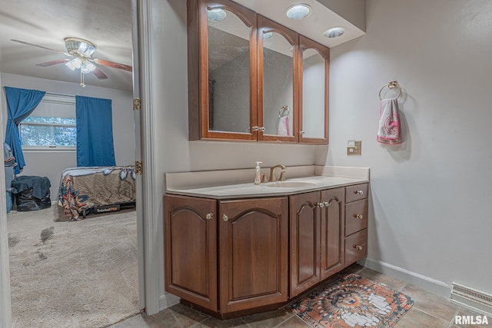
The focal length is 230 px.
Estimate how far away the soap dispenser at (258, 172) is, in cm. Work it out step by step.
Edges: (259, 161), (257, 184)
Actual size ≈ 19.0 cm
Apparent size = sqrt((259 - 257)^2 + (184 - 161)^2) = 23 px
Distance from the camera = focal length * actual size / apparent size = 230 * 19.0 / 23 = 190.0 cm
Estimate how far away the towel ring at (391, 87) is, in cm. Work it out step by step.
Edges: (379, 90), (402, 90)
Actual size ≈ 19.3 cm
Apparent size = 402 - 379 = 23 px
Distance from the camera = focal length * actual size / apparent size = 230 * 19.3 / 23 = 193.0 cm
